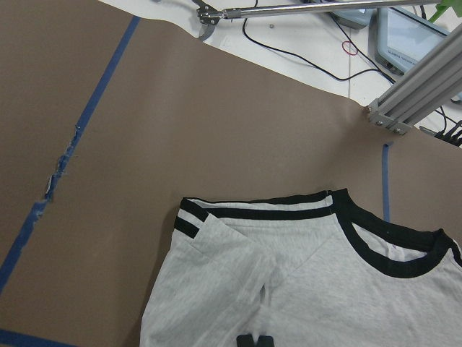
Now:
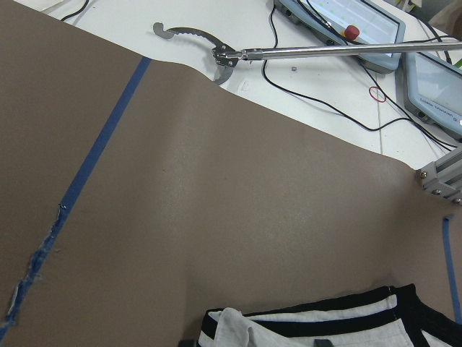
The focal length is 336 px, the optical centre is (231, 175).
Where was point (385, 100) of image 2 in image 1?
[357, 53]
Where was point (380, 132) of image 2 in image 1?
[349, 82]
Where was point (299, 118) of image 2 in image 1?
[274, 70]
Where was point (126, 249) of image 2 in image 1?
[125, 157]
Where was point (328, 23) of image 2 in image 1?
out of view
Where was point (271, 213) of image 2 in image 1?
[237, 136]
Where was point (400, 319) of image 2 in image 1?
[334, 214]
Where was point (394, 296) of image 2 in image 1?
[330, 196]
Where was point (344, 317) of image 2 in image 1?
[289, 209]
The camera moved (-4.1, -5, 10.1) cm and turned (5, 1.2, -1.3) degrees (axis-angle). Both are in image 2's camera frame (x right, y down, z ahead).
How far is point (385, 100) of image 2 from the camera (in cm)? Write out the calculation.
Match in image 1: (357, 53)
Lens distortion: small
Corrected for the turn = (357, 53) rotated by (-5, -1.2, 1.3) degrees = (348, 89)
Parallax in x = 348 - 385 = -37 px
Pixels from centre = 348 - 231 = 117 px
Depth = (focal length × move right - pixels from centre × move ahead) / parallax = (336 × (-4.1) - 117 × 10.1) / (-37) = (-1377.6 - 1181.7) / (-37) = -2559.3 / (-37) = 69.2 cm
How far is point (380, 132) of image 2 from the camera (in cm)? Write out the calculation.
Match in image 1: (349, 82)
Lens distortion: small
Corrected for the turn = (349, 82) rotated by (-5, -1.2, 1.3) degrees = (341, 116)
Parallax in x = 341 - 380 = -39 px
Pixels from centre = 341 - 231 = 110 px
Depth = (focal length × move right - pixels from centre × move ahead) / parallax = (336 × (-4.1) - 110 × 10.1) / (-39) = (-1377.6 - 1111) / (-39) = -2488.6 / (-39) = 63.8 cm
